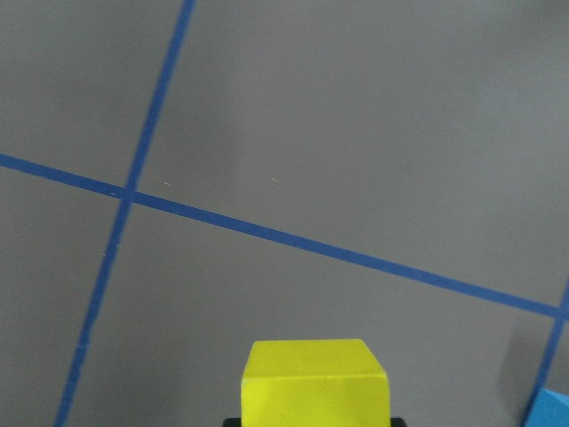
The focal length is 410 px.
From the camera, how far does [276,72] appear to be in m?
0.354

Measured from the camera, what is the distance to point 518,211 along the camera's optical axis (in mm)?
367

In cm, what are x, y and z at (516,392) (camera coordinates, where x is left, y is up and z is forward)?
(-21.3, -16.2, 37.6)

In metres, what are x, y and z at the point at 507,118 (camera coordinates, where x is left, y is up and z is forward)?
(-0.196, 0.085, 0.362)

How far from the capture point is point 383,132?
0.360 metres

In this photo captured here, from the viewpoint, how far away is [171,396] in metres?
0.364

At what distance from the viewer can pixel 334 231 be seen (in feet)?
1.189

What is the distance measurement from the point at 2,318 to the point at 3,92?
0.192 m

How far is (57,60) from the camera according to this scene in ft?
1.137

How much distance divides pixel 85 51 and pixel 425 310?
0.369m

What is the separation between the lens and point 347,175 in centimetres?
36.0

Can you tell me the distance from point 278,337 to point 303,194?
12.8 cm

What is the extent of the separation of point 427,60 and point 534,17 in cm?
10.3

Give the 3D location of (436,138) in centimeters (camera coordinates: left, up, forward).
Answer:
(-13.3, 6.7, 36.1)

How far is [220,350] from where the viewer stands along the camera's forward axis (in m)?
0.364

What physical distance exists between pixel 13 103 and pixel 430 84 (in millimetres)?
356

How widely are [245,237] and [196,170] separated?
0.234ft

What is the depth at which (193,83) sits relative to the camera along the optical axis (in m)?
0.352
